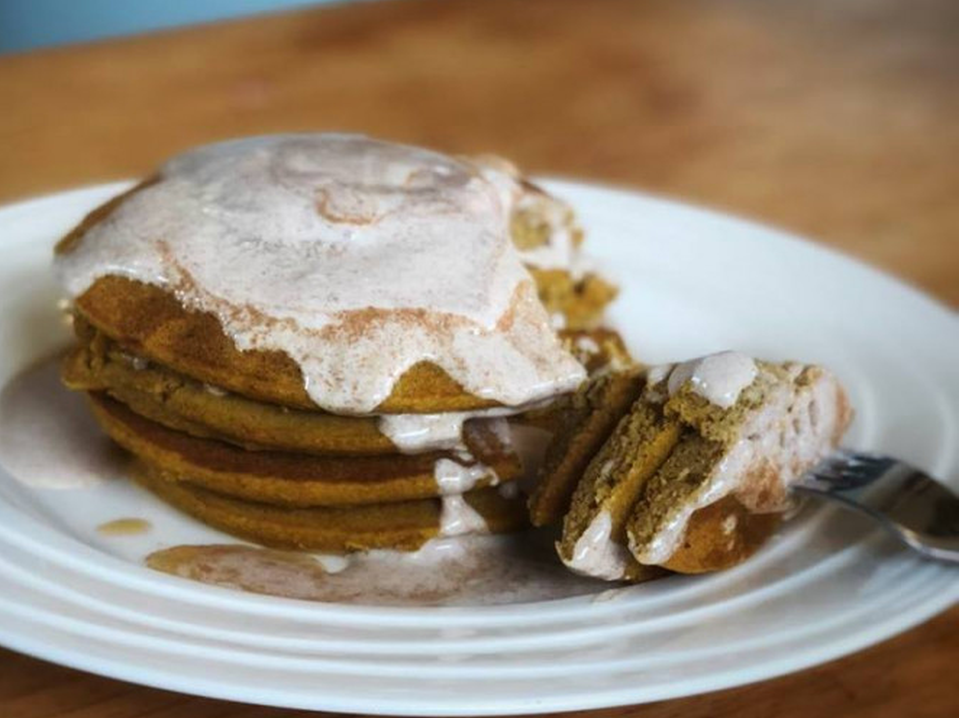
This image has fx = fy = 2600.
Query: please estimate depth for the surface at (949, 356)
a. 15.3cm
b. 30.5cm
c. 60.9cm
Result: c. 60.9cm
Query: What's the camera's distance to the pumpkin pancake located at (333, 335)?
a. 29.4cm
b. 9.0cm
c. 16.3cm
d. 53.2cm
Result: d. 53.2cm
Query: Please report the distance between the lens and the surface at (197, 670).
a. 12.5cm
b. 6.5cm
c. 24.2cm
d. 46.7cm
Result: d. 46.7cm
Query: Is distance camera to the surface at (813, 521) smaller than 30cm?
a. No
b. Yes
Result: a. No
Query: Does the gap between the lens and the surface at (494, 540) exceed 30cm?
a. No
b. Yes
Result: b. Yes
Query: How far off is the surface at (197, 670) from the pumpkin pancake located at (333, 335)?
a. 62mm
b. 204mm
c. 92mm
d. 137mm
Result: c. 92mm
